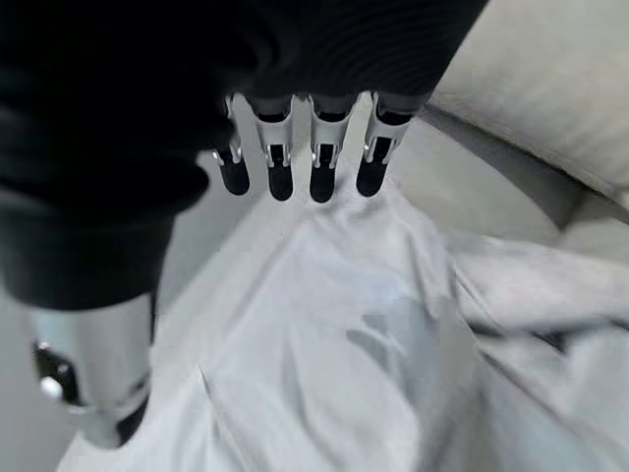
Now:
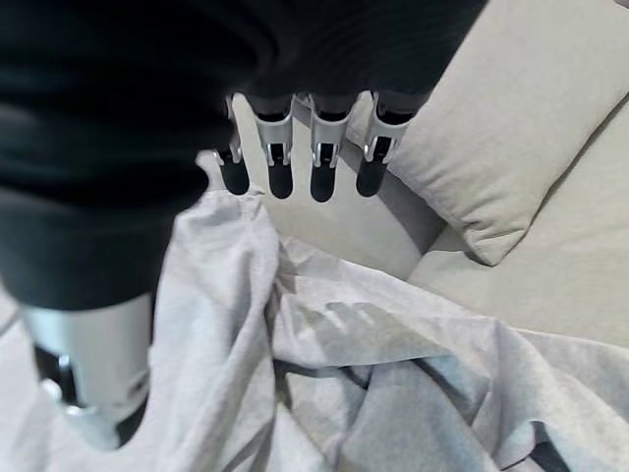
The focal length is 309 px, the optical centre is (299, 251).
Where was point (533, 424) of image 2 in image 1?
out of view
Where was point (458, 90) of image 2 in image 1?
[594, 52]
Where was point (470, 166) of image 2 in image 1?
[619, 125]
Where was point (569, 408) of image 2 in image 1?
out of view
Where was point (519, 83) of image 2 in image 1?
out of view
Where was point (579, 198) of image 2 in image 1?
out of view
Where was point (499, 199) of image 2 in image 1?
out of view
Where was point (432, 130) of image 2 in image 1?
[570, 95]
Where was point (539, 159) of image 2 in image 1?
out of view
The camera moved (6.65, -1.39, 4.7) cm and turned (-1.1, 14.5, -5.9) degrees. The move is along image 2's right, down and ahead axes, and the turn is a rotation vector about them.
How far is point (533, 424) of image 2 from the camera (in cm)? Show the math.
Same point in image 1: out of view, so can't triangulate
Depth by eye ≈ 15.4 cm
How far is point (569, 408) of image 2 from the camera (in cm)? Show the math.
Same point in image 1: out of view, so can't triangulate
Depth by eye ≈ 15.4 cm
